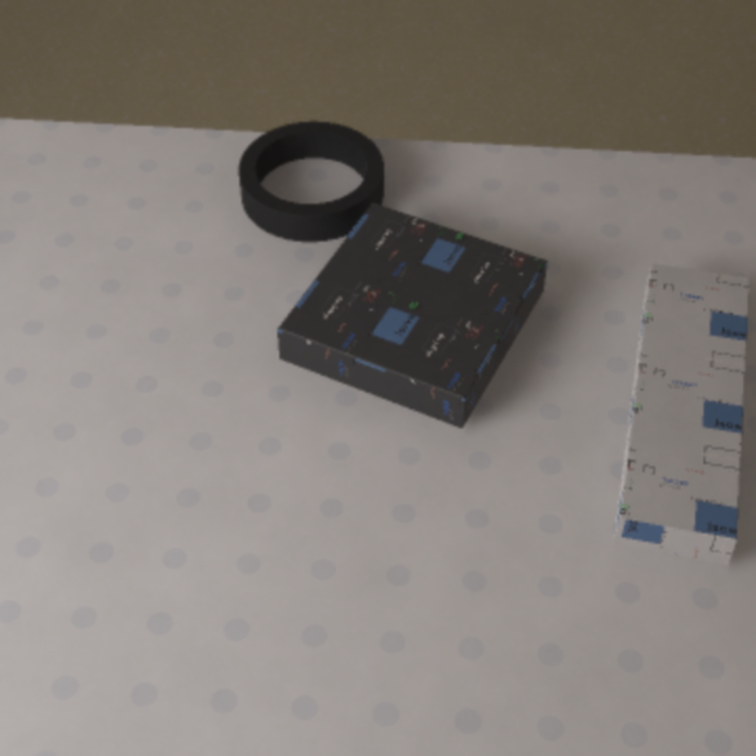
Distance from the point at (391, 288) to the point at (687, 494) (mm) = 219
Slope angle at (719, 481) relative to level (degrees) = 0
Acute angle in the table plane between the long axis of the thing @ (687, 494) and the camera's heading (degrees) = 13
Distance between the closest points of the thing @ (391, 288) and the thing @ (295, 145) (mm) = 9
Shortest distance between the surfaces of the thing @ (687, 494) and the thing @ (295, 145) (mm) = 187
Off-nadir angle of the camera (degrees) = 41
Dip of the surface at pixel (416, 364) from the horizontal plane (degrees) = 0
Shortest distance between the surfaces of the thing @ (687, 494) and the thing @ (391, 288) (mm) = 63
